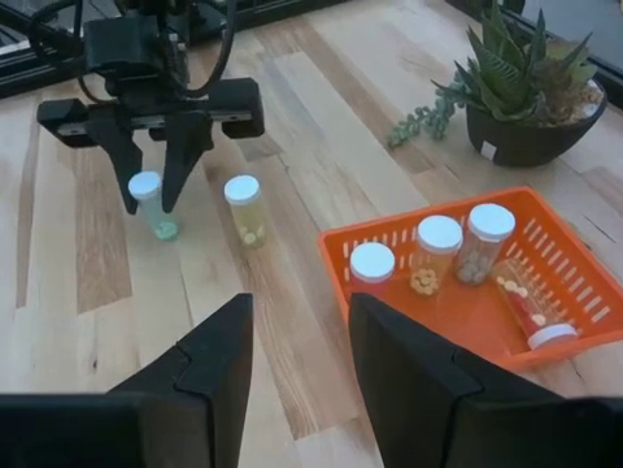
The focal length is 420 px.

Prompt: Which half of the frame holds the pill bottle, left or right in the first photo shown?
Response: left

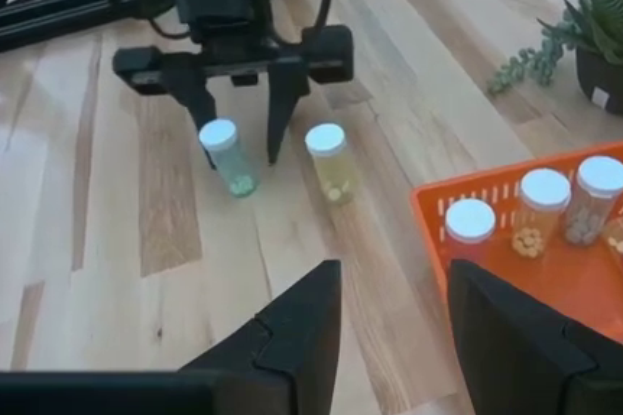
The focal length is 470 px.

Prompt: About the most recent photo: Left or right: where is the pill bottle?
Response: right

